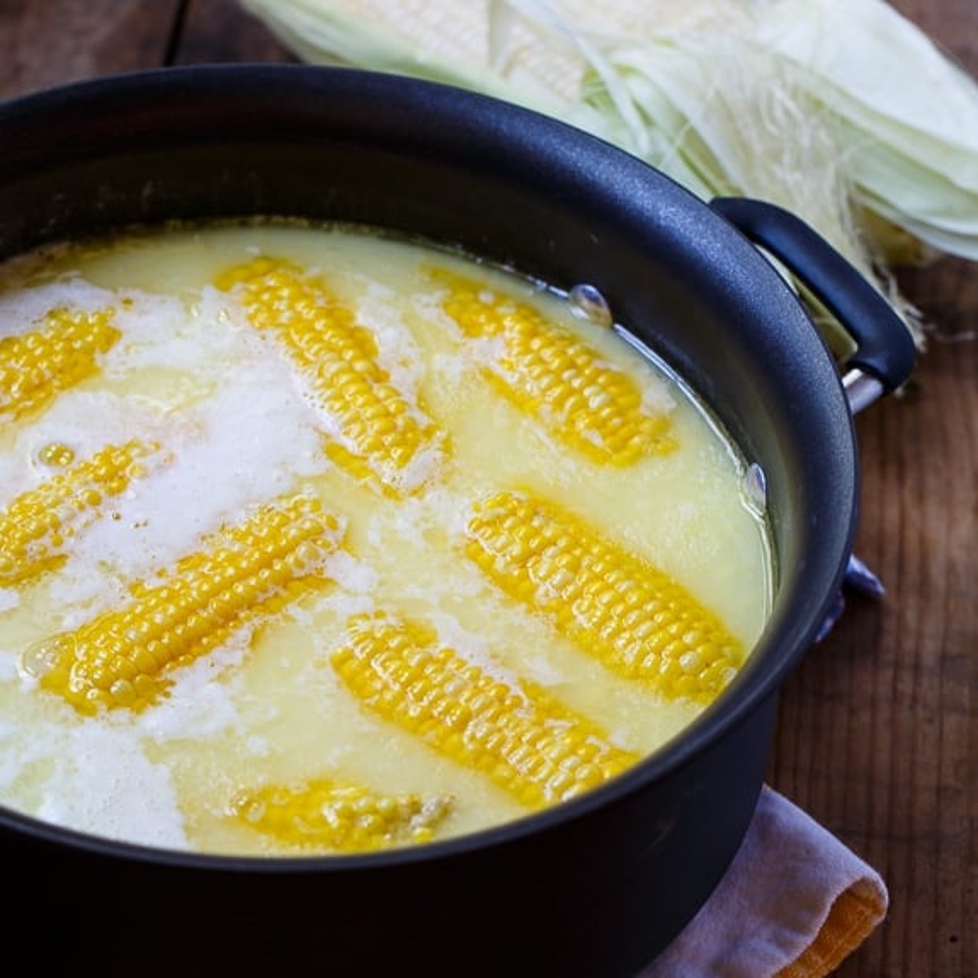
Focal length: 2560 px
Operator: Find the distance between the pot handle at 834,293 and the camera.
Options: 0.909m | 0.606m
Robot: 0.909m
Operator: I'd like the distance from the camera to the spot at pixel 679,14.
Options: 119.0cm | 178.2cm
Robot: 119.0cm
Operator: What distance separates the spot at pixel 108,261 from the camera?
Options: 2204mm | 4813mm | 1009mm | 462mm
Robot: 1009mm
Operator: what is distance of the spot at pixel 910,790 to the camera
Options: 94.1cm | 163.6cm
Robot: 94.1cm
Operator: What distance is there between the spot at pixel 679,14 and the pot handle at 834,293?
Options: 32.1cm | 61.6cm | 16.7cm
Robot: 32.1cm
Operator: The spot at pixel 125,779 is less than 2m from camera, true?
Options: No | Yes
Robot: Yes
